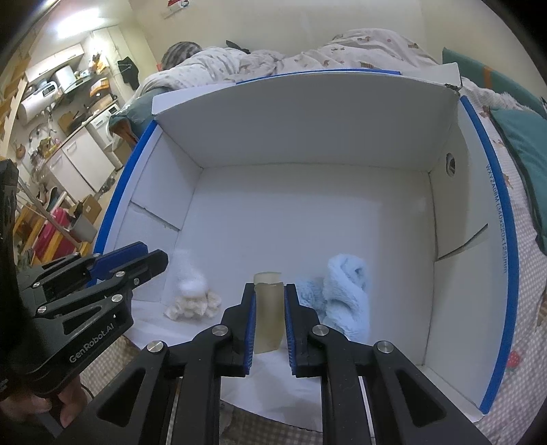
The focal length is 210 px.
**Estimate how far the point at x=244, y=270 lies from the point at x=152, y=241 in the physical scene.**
126 millimeters

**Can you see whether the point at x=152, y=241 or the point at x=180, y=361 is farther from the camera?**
The point at x=152, y=241

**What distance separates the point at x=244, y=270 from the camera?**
229 millimeters

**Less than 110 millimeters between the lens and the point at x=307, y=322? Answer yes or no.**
Yes

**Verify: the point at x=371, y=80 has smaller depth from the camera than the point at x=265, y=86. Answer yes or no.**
Yes

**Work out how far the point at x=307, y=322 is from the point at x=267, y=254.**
146 millimeters

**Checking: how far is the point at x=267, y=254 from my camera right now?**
227 millimeters

